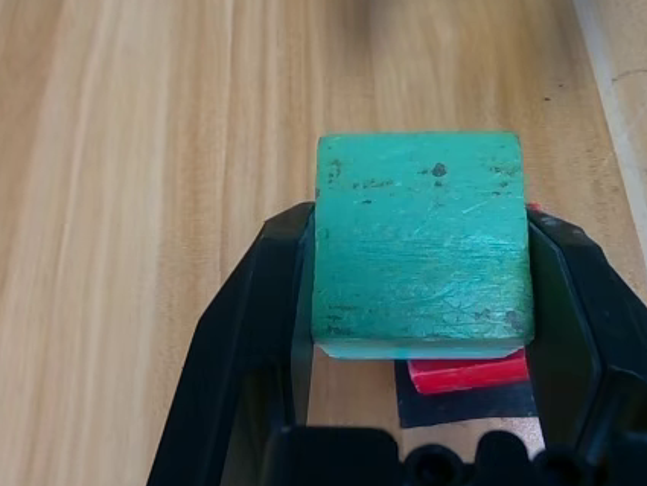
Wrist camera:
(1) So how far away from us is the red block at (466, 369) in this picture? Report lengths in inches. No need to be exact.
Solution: 7 inches
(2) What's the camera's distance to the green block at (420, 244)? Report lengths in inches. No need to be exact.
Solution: 4 inches
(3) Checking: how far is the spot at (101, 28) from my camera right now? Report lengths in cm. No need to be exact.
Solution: 27 centimeters
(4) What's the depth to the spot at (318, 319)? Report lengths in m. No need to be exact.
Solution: 0.11 meters
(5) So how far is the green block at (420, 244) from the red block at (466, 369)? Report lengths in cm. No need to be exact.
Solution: 7 centimeters
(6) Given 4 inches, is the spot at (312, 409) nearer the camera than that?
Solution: no
